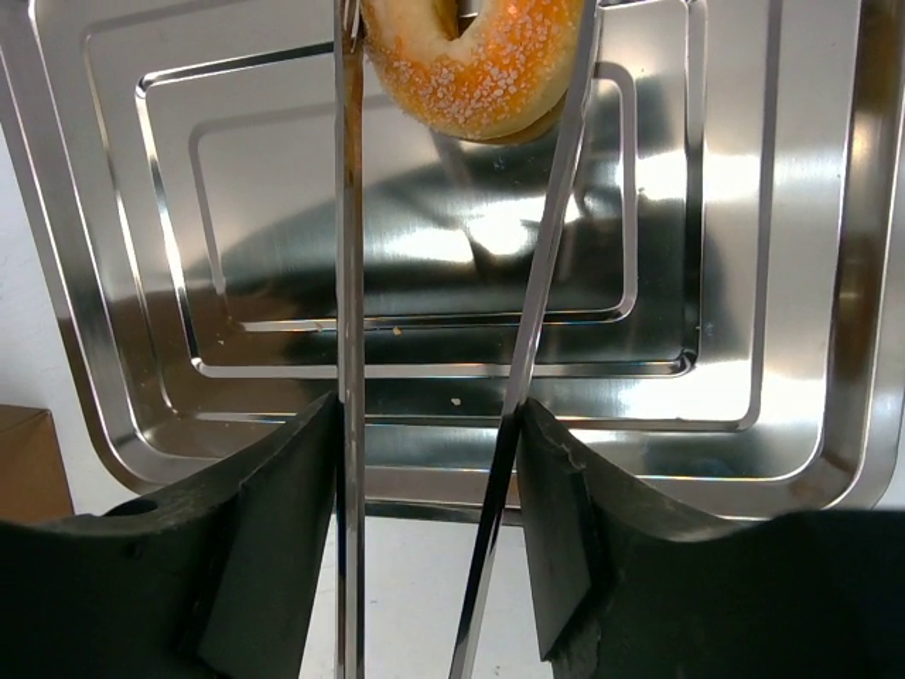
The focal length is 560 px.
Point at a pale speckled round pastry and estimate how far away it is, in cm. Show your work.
Location: (488, 84)
Endpoints: (376, 70), (570, 70)
Span in the image = 570 − 376 = 194 px
Actual span ≈ 5.7 cm
Distance = focal length × actual span / span in the image = 560 × 5.7 / 194 = 16.5 cm
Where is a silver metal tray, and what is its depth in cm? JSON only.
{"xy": [721, 350], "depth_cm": 20.1}
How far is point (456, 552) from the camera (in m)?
0.257
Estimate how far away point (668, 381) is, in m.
0.209
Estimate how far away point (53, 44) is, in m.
0.232
